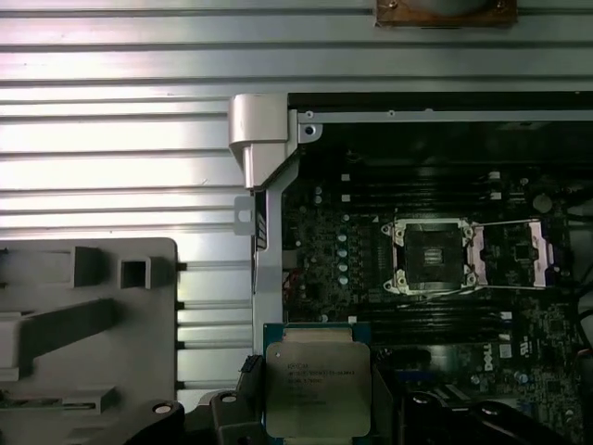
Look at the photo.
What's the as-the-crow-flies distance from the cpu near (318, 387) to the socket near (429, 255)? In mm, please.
Around 252 millimetres

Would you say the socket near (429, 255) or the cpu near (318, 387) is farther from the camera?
The socket

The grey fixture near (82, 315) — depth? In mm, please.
Around 317 millimetres

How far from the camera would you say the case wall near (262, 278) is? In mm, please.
Around 218 millimetres

